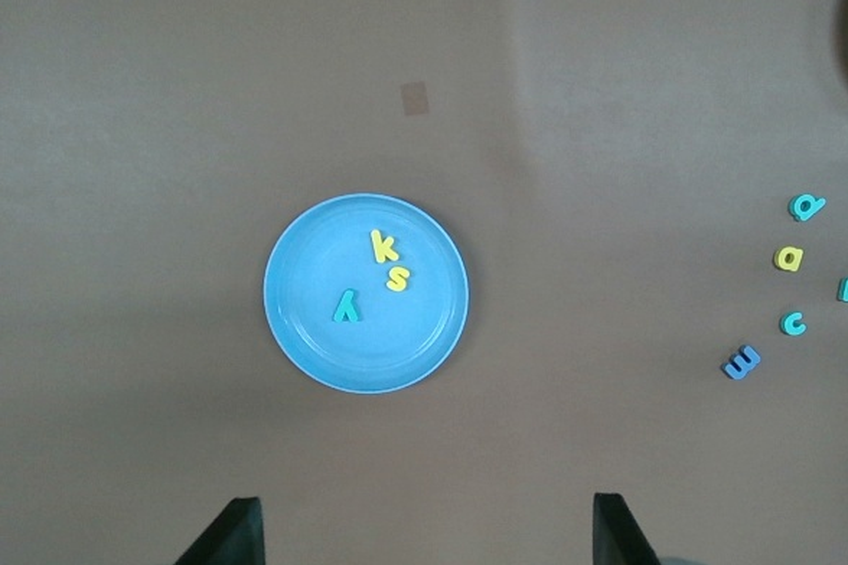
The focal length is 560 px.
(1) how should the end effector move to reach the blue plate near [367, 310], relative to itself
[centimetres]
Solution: 9.0 centimetres left; 1.1 centimetres up; 40.3 centimetres forward
